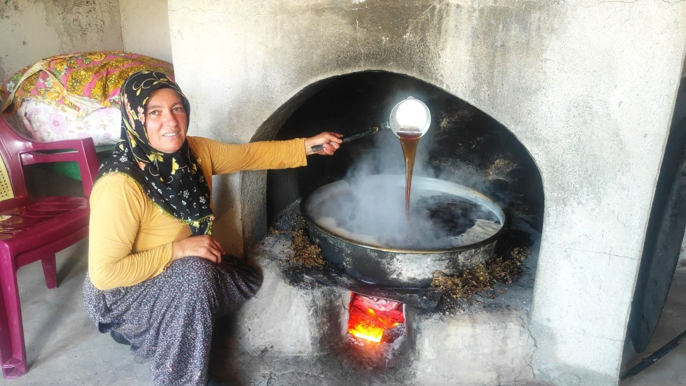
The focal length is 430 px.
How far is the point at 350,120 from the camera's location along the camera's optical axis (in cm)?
304

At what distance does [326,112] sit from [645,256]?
2.04 m

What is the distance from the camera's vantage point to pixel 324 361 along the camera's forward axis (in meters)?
2.22

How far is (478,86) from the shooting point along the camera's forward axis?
1770mm

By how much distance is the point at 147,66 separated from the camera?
3.17 m

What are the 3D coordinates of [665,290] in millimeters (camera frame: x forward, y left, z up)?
(2021, -1504, -454)

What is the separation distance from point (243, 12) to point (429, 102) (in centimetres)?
128

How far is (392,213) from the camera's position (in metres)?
2.54

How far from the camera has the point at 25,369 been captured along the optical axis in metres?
2.13

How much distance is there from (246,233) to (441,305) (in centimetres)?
117

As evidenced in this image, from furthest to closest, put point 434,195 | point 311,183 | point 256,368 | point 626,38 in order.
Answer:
point 311,183
point 434,195
point 256,368
point 626,38

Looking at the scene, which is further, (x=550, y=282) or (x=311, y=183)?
(x=311, y=183)

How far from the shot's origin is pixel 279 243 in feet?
8.58

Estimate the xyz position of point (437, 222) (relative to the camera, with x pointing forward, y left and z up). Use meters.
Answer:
(2.42, -0.52, -0.17)

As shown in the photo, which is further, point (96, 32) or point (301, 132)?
point (96, 32)

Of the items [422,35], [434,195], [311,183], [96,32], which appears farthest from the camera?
[96,32]

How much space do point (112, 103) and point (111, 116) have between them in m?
0.09

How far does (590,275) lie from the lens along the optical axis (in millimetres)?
1804

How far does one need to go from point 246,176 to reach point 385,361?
1239 millimetres

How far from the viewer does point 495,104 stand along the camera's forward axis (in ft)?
5.80

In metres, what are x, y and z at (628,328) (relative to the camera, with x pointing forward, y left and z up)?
(2.31, -1.52, -0.72)

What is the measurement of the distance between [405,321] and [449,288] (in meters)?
0.28

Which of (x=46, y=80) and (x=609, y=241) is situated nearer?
(x=609, y=241)
